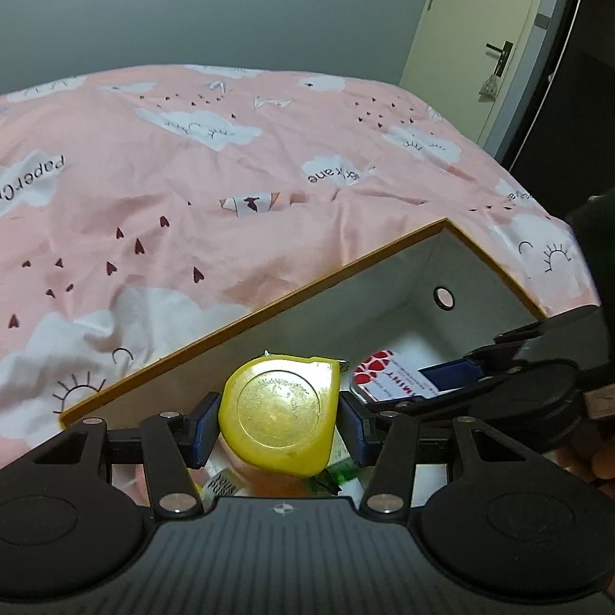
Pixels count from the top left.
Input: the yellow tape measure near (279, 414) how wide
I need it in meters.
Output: About 0.044m.
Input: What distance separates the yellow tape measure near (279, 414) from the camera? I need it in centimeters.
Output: About 12.8cm.
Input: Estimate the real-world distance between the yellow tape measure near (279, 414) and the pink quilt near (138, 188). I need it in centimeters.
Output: About 37.9cm.
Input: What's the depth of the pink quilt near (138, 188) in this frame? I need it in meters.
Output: About 0.399m.
